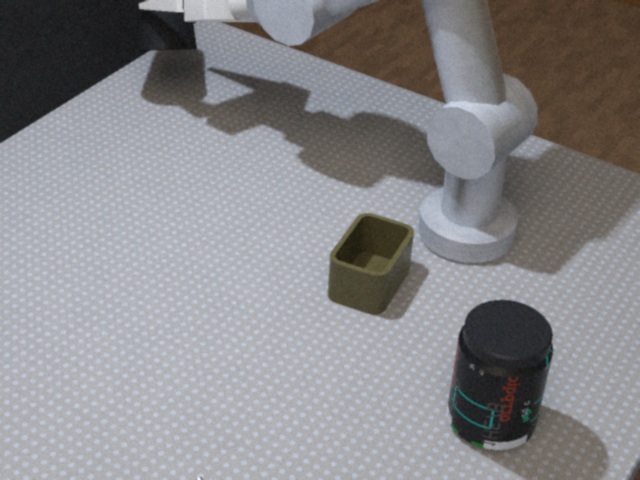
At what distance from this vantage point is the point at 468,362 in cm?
103.3

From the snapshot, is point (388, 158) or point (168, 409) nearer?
point (168, 409)

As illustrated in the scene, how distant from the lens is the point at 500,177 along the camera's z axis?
1.26 meters

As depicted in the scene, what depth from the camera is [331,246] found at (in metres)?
1.31

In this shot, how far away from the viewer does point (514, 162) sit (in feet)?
4.78

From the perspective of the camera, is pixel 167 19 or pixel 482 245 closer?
pixel 482 245

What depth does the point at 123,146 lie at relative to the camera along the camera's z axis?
57.10 inches

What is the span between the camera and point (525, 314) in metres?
1.05

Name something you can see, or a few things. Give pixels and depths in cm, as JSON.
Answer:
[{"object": "jar", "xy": [500, 374], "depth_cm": 101.8}]

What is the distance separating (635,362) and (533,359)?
0.22 meters

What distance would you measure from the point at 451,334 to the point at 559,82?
6.725 feet

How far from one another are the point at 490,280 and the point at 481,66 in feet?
0.79

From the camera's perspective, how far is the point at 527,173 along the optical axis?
1.44m

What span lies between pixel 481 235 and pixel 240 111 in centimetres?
40.8

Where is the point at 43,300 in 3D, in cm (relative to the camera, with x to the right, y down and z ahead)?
(-29.2, 6.4, 122.1)

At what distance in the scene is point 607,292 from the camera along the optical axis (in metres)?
1.27

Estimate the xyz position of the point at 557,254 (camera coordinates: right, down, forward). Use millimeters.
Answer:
(270, 16, 1317)

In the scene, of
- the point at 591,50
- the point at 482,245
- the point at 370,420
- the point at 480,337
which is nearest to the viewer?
the point at 480,337
